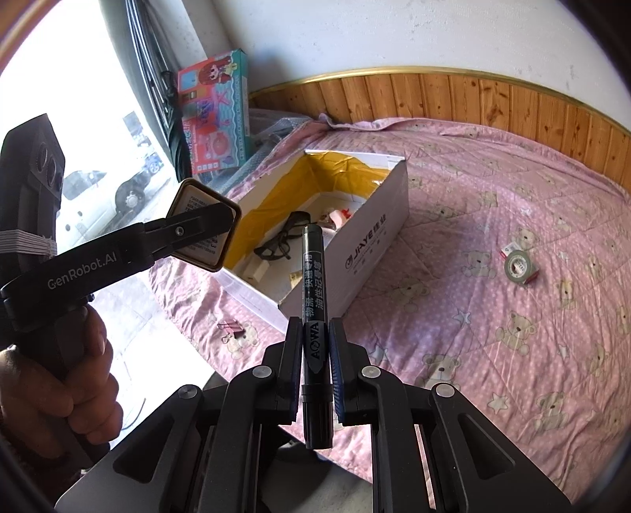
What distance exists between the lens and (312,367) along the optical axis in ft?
0.339

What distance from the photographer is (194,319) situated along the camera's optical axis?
405 mm

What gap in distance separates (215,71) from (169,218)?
0.941 m

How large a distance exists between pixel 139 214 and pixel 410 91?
168.22 inches

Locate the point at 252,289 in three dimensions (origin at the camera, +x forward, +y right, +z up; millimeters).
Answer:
(248, -62, -29)

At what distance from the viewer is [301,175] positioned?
0.495 meters

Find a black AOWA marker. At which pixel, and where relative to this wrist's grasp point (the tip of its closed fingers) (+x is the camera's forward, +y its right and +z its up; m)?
(314, 284), offset (0.004, 0.000, 0.024)

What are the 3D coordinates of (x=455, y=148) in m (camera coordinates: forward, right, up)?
(0.539, 0.399, 0.315)

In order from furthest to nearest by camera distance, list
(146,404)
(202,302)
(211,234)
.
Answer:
(146,404) > (202,302) > (211,234)

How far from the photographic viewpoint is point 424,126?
61.9 cm

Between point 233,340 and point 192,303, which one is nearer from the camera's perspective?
point 233,340

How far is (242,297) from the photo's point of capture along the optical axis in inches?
13.69

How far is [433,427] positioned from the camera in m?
0.057

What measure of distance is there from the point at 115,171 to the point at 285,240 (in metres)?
4.421

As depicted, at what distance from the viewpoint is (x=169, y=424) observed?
0.168ft

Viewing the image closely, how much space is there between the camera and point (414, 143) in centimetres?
59.6

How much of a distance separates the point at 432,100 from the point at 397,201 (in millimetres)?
490

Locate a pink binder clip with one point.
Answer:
(231, 328)

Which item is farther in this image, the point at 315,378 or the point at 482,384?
the point at 482,384
